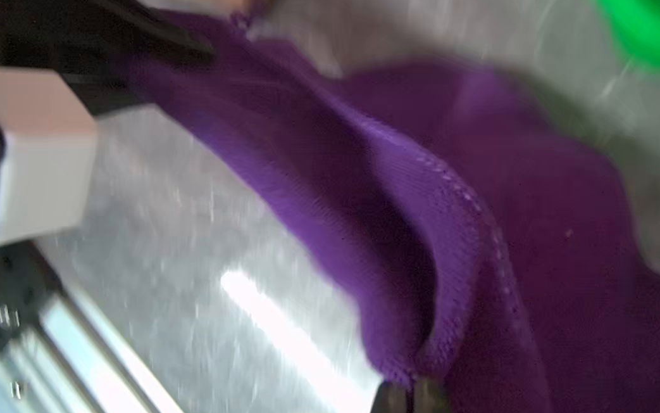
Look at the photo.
**Question:** Would you say the surface at (576, 140) sits under 18 cm away from the camera?
**Answer:** No.

**Question:** Does the surface at (261, 378) lie farther from the camera than the surface at (168, 156)?
**Answer:** No.

**Question:** what is distance between the surface at (576, 140) and the surface at (157, 225)
A rough figure will do.
**Answer:** 31 cm.

**Question:** Let me know the depth of the surface at (256, 212). A rough figure will do.
**Answer:** 33 cm.

**Question:** what is distance of the surface at (536, 29) to the camera
A rough figure will do.
**Answer:** 28 cm.

